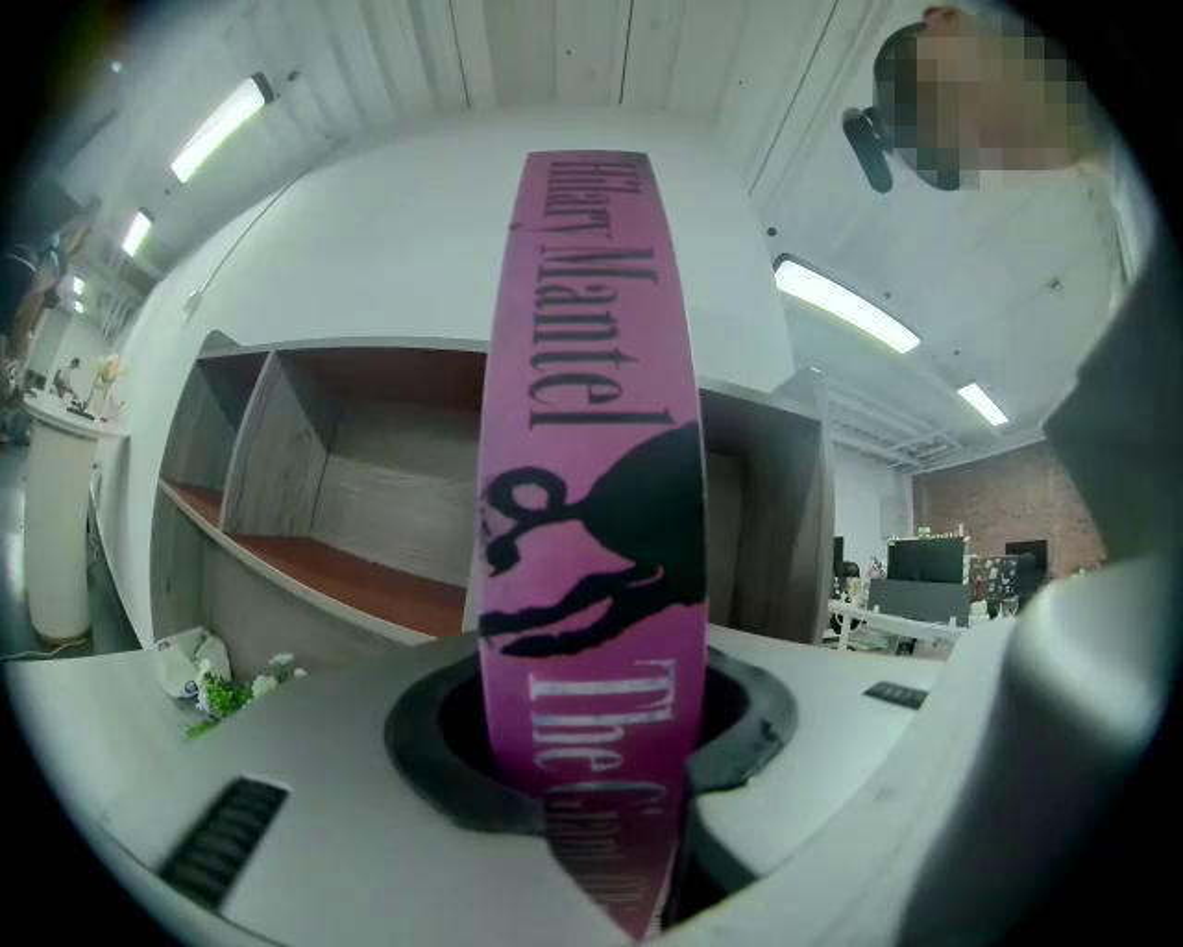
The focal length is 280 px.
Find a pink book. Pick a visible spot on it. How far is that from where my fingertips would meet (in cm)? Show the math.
Where the fingertips would meet: pixel (612, 601), depth ~ 11.0 cm
Pink book: pixel (594, 578), depth ~ 6.4 cm
Ahead = object depth - fingertip depth = 6.4 - 11.0 = -4.6 cm
Right of the fingertips ~ -0.8 cm
Down from the fingertips ~ -2.9 cm
Distance = sqrt(ahead**2 + right**2 + down**2) = sqrt((-4.6)**2 + (-0.8)**2 + (-2.9)**2) = 5.5 cm
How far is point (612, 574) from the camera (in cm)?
6.4
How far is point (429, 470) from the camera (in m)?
0.31
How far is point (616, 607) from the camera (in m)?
0.06
